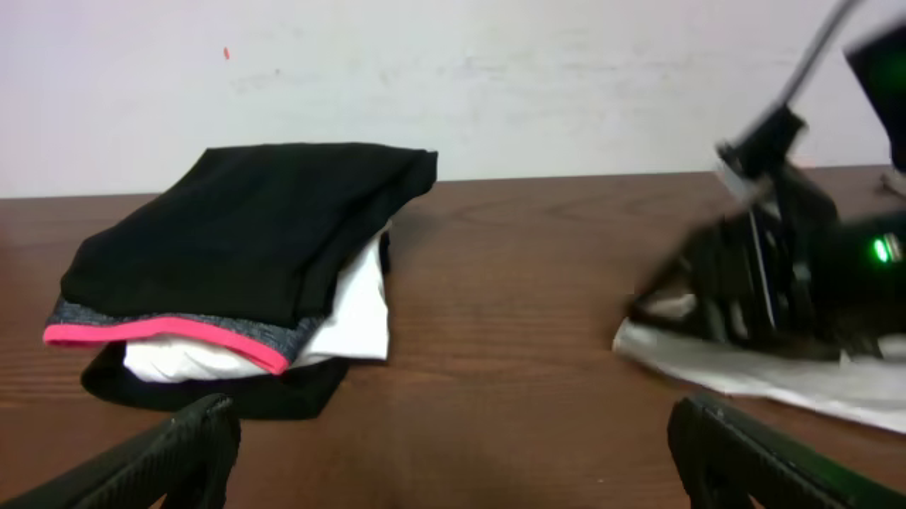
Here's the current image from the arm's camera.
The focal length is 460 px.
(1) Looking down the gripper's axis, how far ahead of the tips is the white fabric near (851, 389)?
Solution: about 15.8 cm
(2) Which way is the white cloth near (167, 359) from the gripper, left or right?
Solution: left
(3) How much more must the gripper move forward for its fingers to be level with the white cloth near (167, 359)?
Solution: about 15.7 cm
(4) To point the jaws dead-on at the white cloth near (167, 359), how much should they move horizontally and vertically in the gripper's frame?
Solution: 18.1 cm left / 11.2 cm down
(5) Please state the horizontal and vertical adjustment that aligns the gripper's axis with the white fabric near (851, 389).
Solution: 25.8 cm right / 13.7 cm down
